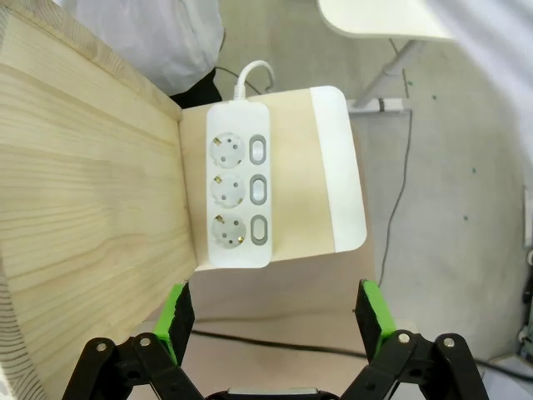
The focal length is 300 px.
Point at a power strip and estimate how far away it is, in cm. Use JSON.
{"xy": [237, 160], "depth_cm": 31.2}
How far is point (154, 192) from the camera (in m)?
0.256
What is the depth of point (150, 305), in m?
0.212
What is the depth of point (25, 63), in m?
0.099
